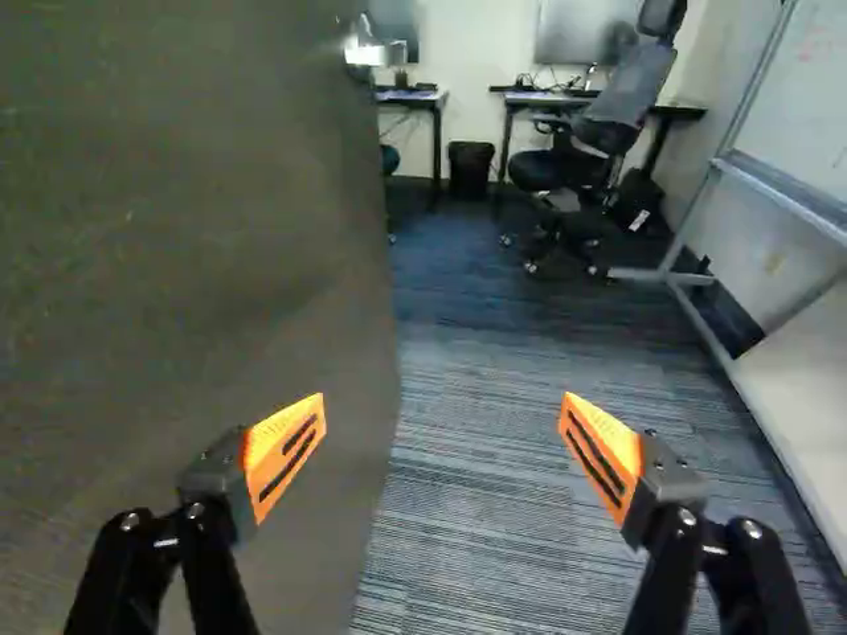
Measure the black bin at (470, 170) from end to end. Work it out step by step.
True span ≈ 31.3 cm
Edge pixels: (450, 170), (489, 170)
Span in the image = 489 − 450 = 39 px
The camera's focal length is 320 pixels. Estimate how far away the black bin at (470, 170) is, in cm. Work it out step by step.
Distance = focal length × true span / span in the image = 320 × 31.3 / 39 = 256.8 cm
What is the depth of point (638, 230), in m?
2.236
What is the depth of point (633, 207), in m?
2.234
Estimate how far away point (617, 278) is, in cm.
179.5
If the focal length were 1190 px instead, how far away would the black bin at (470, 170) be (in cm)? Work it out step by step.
Distance = focal length × true span / span in the image = 1190 × 31.3 / 39 = 955.1 cm
